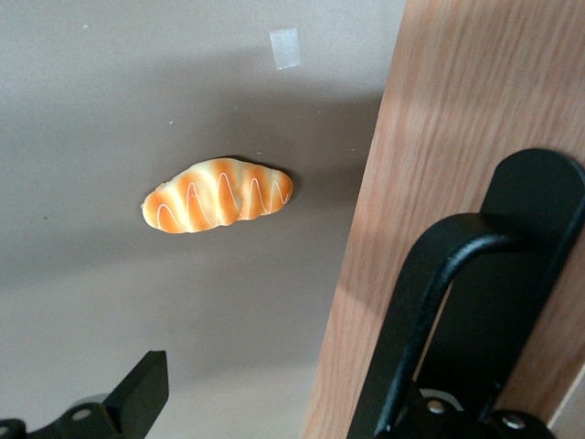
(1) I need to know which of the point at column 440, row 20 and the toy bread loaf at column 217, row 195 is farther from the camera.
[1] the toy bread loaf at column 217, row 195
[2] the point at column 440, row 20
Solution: 1
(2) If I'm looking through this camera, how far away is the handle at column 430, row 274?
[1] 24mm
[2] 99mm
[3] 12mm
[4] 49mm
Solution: 2
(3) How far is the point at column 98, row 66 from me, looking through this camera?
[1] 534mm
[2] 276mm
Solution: 2
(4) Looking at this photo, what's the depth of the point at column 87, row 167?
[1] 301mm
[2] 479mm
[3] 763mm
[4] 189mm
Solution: 1
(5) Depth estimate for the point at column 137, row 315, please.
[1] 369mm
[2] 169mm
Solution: 1
